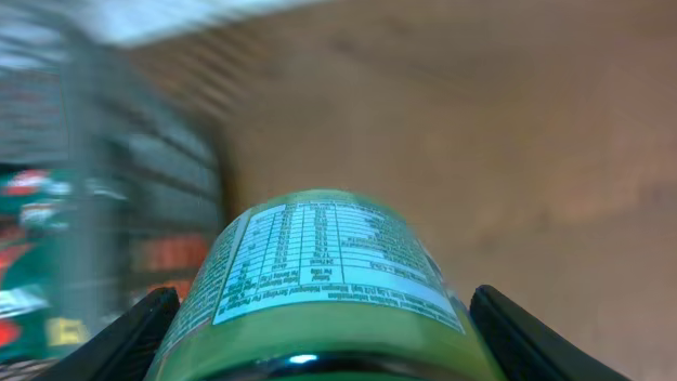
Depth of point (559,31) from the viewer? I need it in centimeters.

42.1 centimeters

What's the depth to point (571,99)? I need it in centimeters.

41.0 centimeters

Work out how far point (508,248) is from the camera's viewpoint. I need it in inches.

15.5 inches

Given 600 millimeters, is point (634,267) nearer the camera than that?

Yes

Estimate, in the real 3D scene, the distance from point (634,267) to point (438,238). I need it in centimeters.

21.0 centimeters

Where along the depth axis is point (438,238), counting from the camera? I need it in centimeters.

40.2 centimeters

